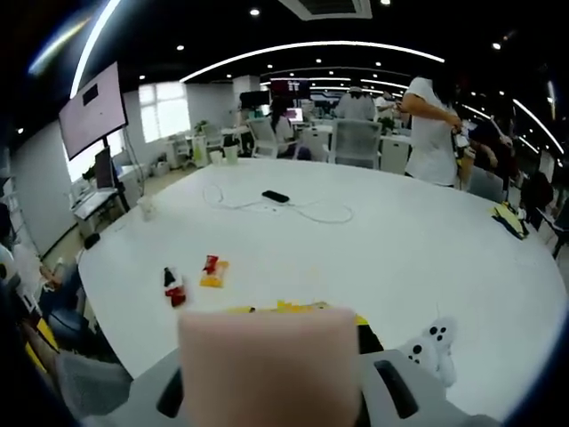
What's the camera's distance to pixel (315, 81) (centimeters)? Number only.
495.9

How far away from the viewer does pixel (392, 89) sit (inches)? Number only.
176.5

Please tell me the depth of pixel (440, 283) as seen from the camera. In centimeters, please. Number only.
31.0

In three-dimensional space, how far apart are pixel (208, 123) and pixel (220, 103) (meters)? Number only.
2.597

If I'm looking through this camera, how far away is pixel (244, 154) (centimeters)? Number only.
326.2

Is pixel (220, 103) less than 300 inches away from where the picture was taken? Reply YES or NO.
YES

